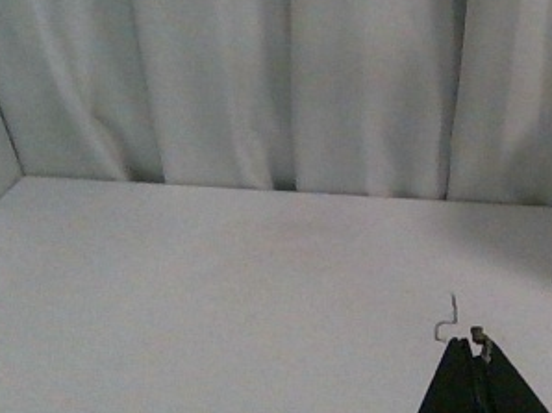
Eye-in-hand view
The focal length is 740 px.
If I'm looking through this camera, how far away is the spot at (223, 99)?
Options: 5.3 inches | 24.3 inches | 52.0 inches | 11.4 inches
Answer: 24.3 inches
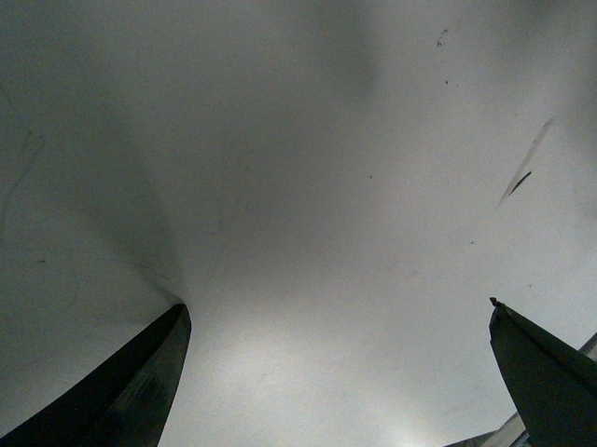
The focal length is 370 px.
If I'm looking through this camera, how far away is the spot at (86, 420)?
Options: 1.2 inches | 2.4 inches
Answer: 2.4 inches
